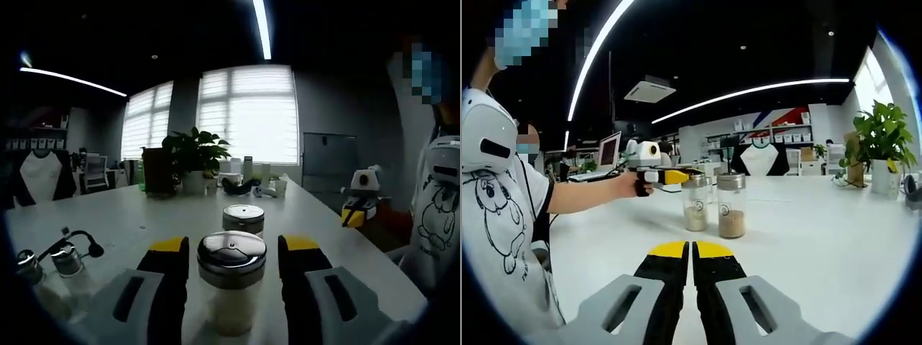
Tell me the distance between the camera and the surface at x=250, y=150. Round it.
Roughly 242 centimetres

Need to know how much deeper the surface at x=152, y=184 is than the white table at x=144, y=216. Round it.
Roughly 36 centimetres

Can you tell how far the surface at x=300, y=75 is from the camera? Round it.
Roughly 207 centimetres

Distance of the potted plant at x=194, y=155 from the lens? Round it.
Roughly 79 centimetres

